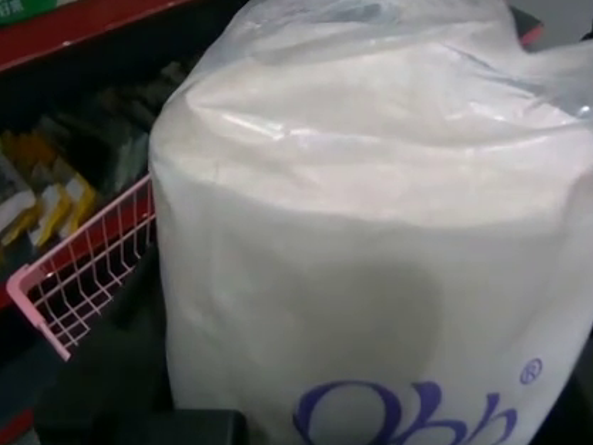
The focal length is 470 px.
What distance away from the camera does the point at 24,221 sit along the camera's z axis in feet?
2.74

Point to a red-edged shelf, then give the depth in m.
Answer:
(37,41), 0.573 m

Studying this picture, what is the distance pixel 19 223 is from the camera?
83.6cm

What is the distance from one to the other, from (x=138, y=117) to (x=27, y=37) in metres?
0.45

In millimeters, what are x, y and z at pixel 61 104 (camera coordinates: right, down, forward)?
(-502, -254, 1003)

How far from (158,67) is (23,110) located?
12.52 inches

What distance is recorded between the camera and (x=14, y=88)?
91.3cm

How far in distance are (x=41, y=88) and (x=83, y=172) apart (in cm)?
20.9

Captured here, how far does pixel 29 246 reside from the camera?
84.9cm

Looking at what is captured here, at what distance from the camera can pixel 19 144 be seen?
0.91 metres

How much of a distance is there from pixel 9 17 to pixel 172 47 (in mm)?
604

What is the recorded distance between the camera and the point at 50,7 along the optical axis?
22.42 inches

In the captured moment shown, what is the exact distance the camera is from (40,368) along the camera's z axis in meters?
1.11

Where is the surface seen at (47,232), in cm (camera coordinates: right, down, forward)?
(-44.8, 1.8, 85.0)

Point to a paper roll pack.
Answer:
(393, 225)

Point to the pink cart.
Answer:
[66, 296]

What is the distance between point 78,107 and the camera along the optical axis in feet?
3.30
